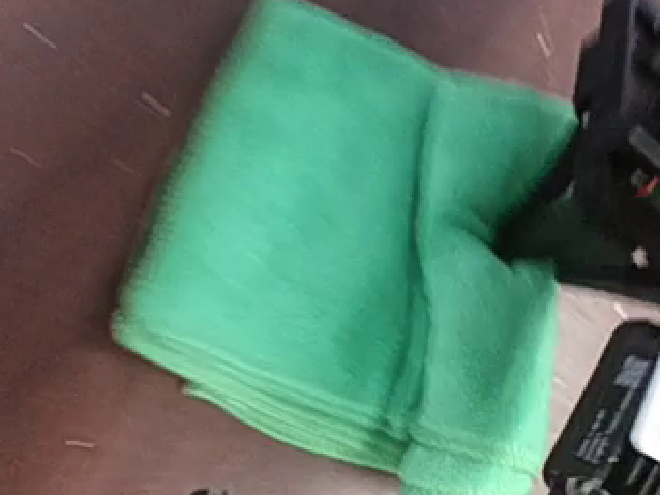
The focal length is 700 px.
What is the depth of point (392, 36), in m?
0.310
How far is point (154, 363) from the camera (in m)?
0.232
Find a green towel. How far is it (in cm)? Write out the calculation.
Pixel: (319, 280)
Edge pixels: (176, 171), (552, 327)
Size in pixels = √((552 - 176)² + (327 - 171)²) = 407 px
Physical size ≈ 14.9 cm
Depth = focal length · physical size / size in pixels = 700 · 14.9 / 407 = 25.6 cm
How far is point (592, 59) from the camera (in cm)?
18.7
